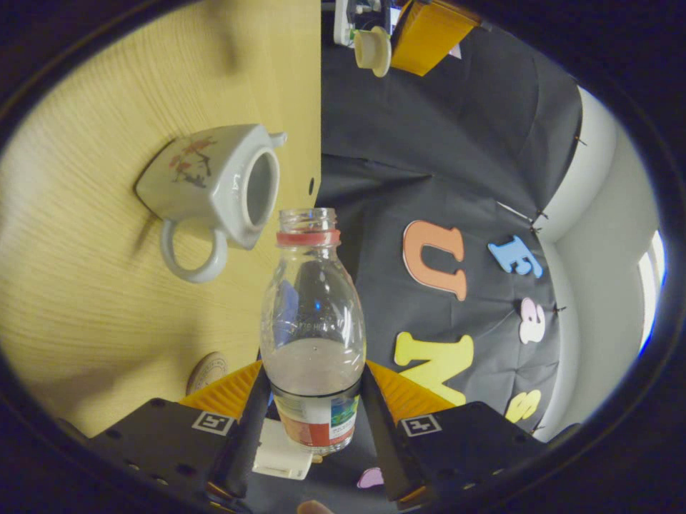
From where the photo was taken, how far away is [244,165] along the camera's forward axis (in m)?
0.091

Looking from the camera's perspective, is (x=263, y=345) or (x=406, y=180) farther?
(x=406, y=180)

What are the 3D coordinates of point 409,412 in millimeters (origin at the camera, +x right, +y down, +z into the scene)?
(30, 73, 73)

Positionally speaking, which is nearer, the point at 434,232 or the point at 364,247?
the point at 364,247

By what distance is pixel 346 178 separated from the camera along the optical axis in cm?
102.3

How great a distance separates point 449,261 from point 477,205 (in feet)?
1.921

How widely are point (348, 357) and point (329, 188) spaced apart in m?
0.956

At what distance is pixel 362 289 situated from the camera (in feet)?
2.388

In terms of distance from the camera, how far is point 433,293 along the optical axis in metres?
0.791

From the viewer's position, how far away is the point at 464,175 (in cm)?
110.0

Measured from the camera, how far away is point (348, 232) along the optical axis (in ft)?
2.780

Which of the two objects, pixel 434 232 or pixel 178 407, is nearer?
pixel 178 407

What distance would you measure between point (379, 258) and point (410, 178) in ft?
1.991

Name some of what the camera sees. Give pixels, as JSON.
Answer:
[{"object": "clear water bottle", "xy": [313, 306]}, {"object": "round coaster", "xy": [208, 372]}, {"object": "pale teapot lid", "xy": [373, 50]}]

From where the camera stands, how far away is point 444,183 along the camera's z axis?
1161 millimetres

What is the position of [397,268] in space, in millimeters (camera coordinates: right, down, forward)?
(197, 44, 808)

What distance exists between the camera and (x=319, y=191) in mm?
944

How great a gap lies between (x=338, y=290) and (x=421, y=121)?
3.750ft
